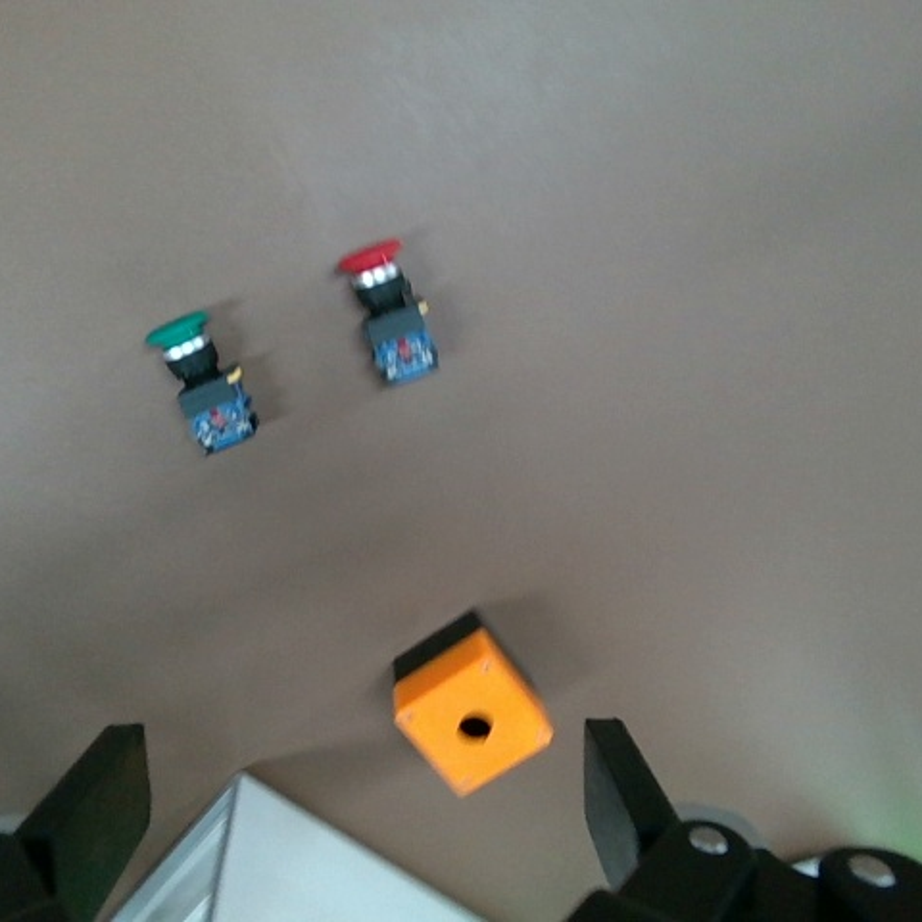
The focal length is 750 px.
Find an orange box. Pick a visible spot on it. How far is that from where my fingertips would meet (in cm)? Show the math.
Where the fingertips would meet: pixel (366, 734), depth ≈ 16.4 cm
Orange box: pixel (473, 715), depth ≈ 47.4 cm
Forward = object depth - fingertip depth = 47.4 - 16.4 = 31.0 cm
Right of the fingertips ≈ 4.8 cm
Down from the fingertips ≈ 10.1 cm
Straight-line distance = sqrt(forward^2 + right^2 + down^2) = sqrt(31.0^2 + 4.8^2 + 10.1^2) = 33.0 cm
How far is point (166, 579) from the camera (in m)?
0.489
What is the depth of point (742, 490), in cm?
49.5
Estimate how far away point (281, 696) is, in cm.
52.1
